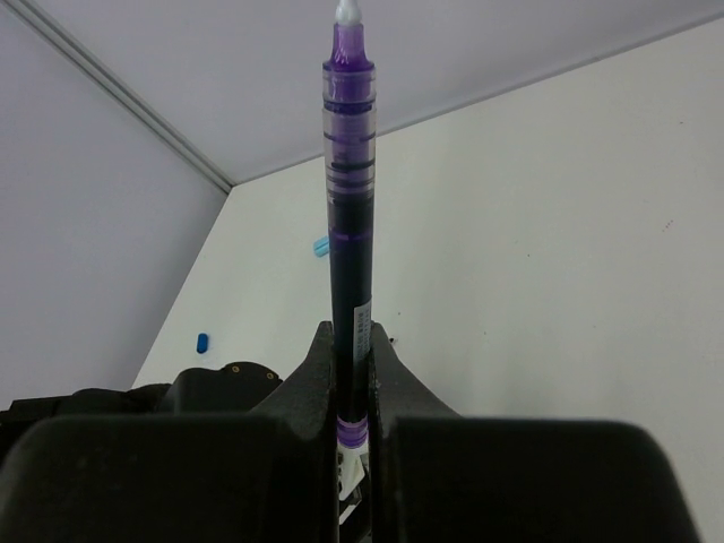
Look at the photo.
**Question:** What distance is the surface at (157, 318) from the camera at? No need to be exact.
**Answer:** 902 millimetres

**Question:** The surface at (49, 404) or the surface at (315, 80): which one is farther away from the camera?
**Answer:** The surface at (315, 80)

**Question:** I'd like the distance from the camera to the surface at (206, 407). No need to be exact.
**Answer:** 224 millimetres

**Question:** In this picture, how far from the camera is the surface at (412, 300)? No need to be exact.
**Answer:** 526 millimetres

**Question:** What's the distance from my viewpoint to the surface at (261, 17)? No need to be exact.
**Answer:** 662 millimetres

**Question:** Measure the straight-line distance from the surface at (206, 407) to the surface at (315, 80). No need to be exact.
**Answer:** 644 millimetres

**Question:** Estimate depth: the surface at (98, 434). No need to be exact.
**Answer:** 34 millimetres

